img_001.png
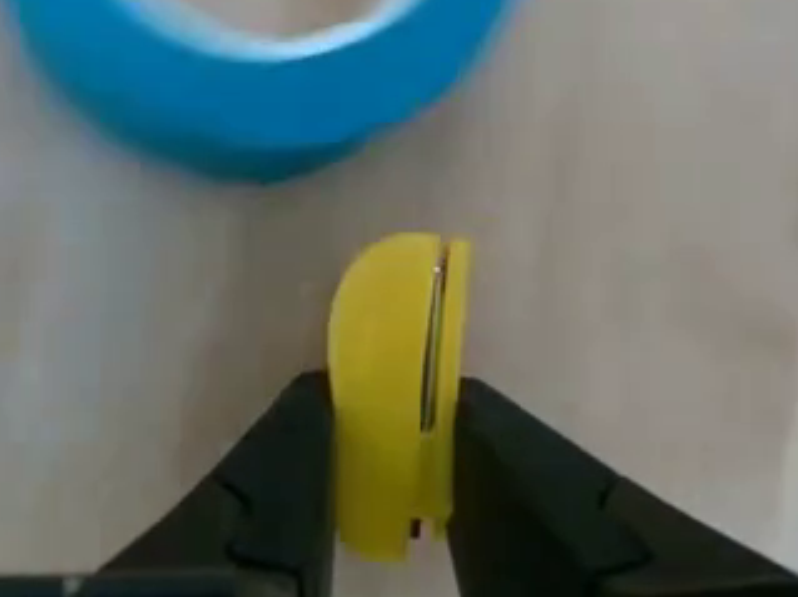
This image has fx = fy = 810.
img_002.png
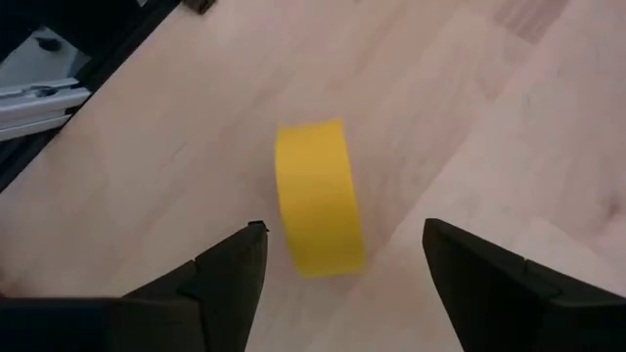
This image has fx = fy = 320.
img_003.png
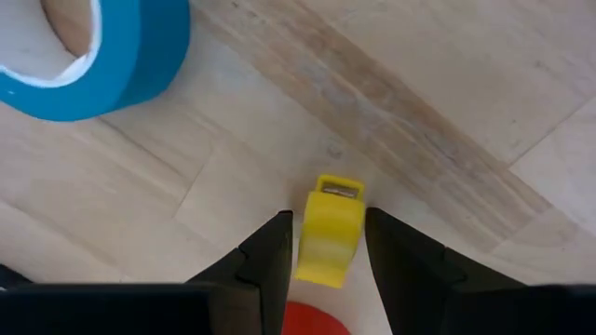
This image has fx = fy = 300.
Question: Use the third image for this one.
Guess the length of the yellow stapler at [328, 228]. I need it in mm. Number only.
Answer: 37

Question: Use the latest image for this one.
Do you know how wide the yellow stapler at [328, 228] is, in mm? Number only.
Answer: 19

